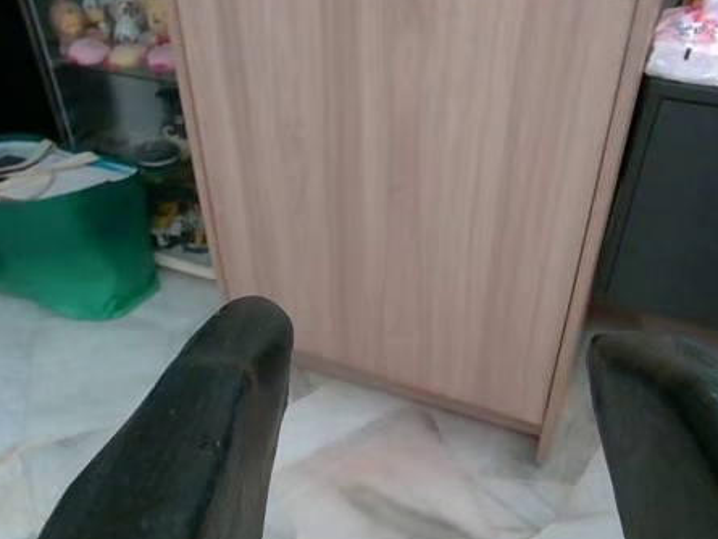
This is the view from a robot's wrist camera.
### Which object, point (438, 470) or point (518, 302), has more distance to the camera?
It's point (438, 470).

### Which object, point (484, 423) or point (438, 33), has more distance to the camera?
It's point (484, 423).

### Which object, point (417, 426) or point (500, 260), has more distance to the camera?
It's point (417, 426).

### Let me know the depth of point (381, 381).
Estimated at 41.8 inches.

